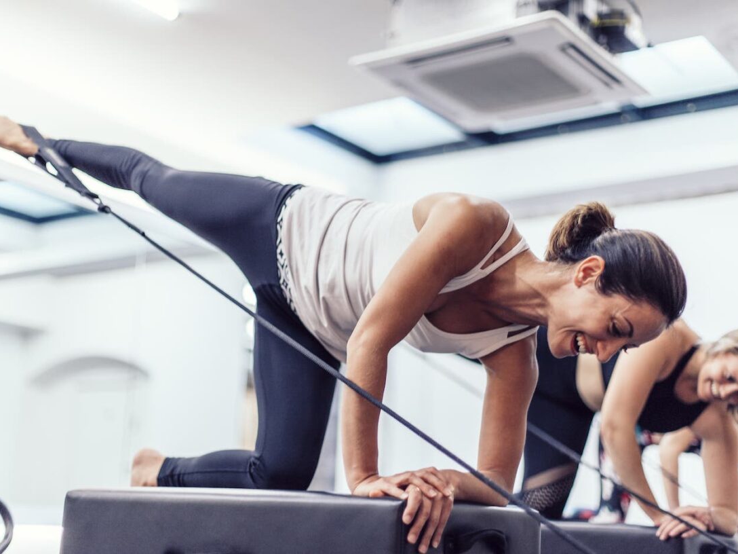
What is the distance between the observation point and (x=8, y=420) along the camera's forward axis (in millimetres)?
3181

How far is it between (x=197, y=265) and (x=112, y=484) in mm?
1040

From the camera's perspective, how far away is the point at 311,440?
159 centimetres

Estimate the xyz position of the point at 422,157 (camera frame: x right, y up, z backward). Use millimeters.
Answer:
(284, 631, -4704)

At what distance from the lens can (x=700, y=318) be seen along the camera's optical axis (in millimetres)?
3791

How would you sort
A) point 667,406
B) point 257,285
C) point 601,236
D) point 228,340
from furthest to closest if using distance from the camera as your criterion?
point 228,340, point 667,406, point 257,285, point 601,236

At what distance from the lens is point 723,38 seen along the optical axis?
9.30 feet

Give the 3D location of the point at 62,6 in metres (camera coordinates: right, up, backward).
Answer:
(-0.98, 0.86, -2.86)

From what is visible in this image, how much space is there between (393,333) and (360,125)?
3.40 m

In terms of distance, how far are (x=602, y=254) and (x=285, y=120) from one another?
2630 mm

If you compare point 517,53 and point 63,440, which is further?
point 63,440

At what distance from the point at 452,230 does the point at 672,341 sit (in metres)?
0.90

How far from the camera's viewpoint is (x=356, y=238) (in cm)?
145

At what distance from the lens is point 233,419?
4.09 metres

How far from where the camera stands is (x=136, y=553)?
1.00 m

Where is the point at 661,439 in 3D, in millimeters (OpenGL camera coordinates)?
(887, -493, -2702)

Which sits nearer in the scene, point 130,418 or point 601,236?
point 601,236

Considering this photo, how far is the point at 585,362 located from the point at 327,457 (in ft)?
8.67

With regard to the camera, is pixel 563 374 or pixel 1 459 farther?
pixel 1 459

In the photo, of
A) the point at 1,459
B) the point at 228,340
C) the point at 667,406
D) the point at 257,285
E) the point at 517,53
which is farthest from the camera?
the point at 228,340

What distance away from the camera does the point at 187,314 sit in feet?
13.0

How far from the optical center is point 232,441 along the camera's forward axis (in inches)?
160

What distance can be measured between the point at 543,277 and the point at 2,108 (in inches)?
102
